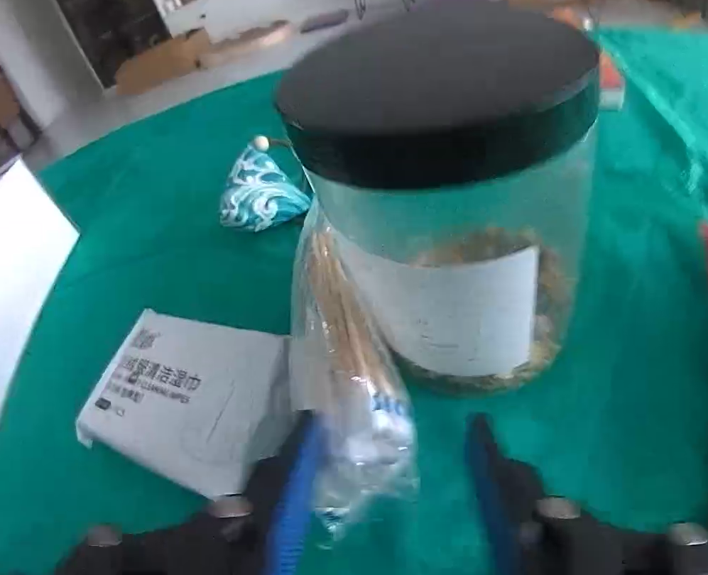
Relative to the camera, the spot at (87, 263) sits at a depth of 0.32 m.
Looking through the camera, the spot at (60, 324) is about 0.28 m away.
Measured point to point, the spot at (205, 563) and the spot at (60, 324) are 0.30 m apart.
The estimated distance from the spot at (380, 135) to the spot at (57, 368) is 0.29 m.
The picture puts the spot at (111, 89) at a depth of 2.88 m.
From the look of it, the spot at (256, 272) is 0.24 m from the camera.
